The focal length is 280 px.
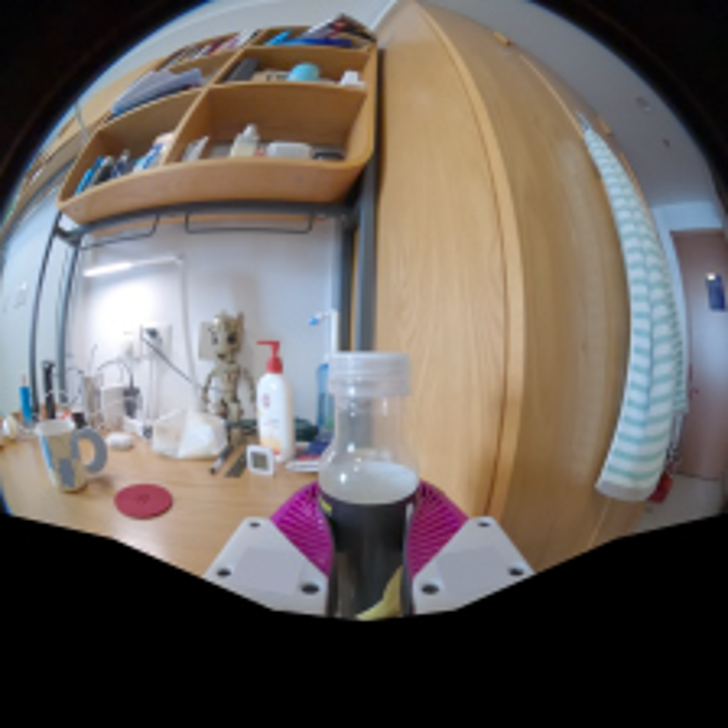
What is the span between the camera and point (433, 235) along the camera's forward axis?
31.8 centimetres

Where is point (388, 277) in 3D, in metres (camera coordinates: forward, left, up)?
(0.456, -0.037, 0.140)

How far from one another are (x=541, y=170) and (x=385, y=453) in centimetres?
29.1

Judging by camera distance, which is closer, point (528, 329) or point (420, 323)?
point (528, 329)

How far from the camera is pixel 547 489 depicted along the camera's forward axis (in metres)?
0.210

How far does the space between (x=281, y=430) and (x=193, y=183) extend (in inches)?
20.07

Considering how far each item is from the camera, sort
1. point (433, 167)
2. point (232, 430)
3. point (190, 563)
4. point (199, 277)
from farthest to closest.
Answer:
point (199, 277) > point (232, 430) > point (433, 167) > point (190, 563)

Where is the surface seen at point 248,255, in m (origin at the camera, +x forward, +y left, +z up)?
(0.636, 0.295, 0.270)

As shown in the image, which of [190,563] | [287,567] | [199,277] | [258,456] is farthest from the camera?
[199,277]

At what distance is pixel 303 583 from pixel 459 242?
0.304 metres

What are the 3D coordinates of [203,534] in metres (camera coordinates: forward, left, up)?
(0.212, 0.167, -0.176)

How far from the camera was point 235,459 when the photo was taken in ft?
1.398

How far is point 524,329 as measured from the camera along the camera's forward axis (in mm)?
198

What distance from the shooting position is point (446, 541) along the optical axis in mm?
82

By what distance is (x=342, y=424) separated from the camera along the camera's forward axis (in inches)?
4.29

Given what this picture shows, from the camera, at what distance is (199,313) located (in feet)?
1.990

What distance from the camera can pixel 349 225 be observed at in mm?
617

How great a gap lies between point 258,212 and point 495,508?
66.5cm

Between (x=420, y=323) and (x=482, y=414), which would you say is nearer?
(x=482, y=414)

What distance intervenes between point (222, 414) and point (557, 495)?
0.574 meters

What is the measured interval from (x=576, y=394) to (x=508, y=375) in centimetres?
7.7

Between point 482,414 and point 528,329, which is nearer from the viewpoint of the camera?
point 528,329

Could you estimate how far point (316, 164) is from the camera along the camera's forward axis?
408 millimetres
